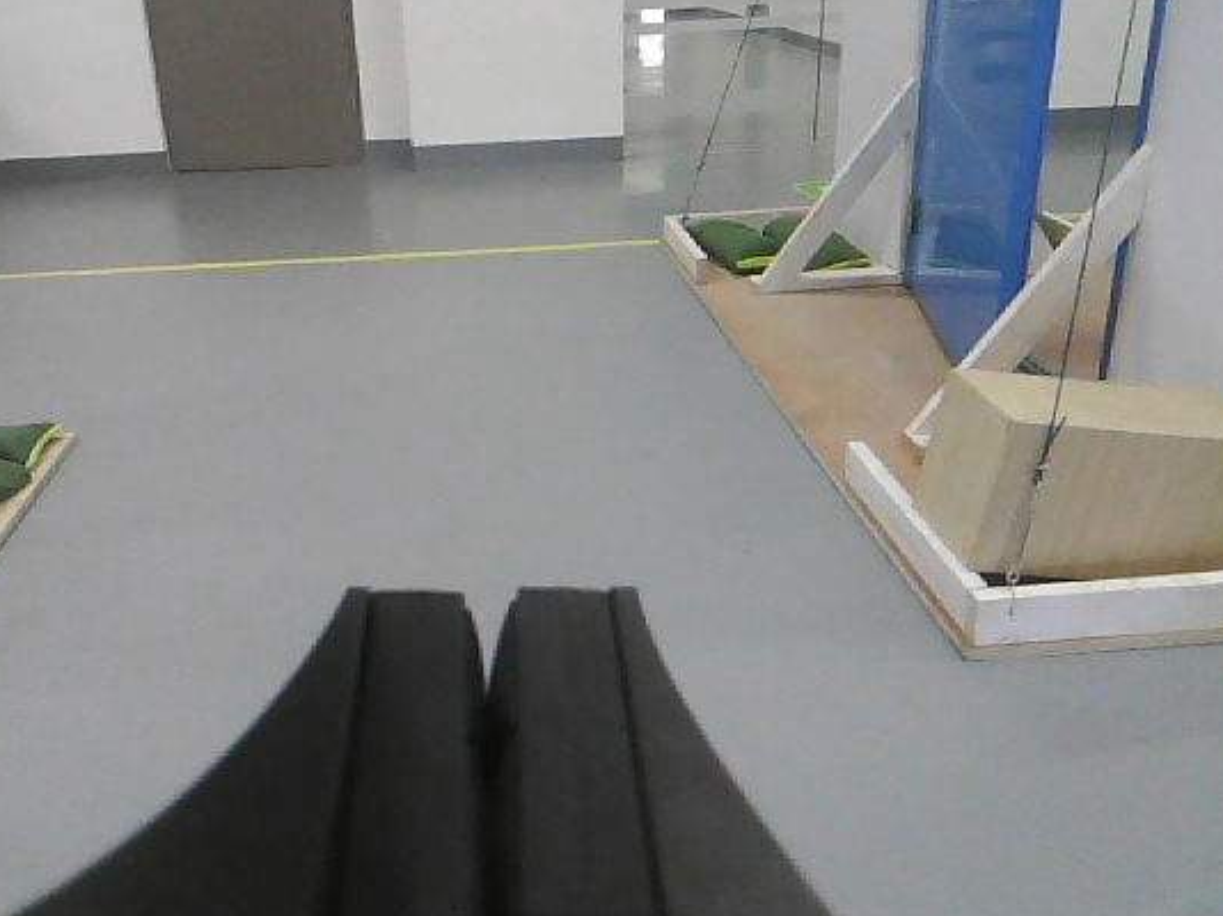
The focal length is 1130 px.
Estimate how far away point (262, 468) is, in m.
2.277
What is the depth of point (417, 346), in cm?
289.8
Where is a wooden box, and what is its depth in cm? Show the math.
Location: (1146, 495)
Opposite edges: (1080, 578), (1097, 384)
Size in the image = √((1097 − 1080)² + (578 − 384)²) = 195 px
Physical size ≈ 28.6 cm
Depth = focal length × physical size / size in the image = 1130 × 28.6 / 195 = 165.7 cm
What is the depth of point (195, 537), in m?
2.029
